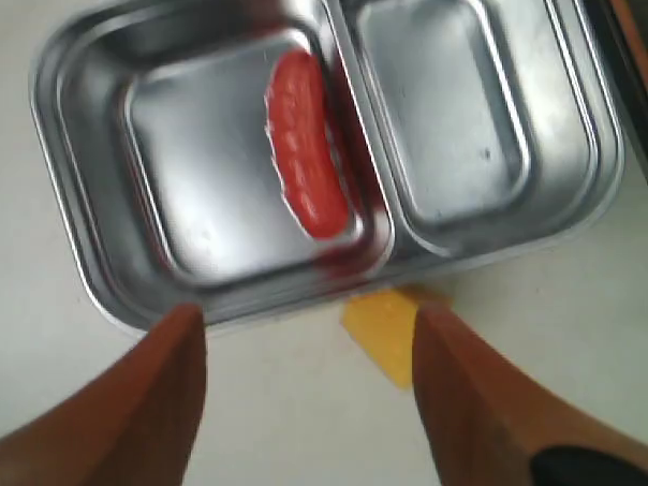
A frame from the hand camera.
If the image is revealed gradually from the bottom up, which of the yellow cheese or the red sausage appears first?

The yellow cheese.

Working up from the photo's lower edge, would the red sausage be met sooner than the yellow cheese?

No.

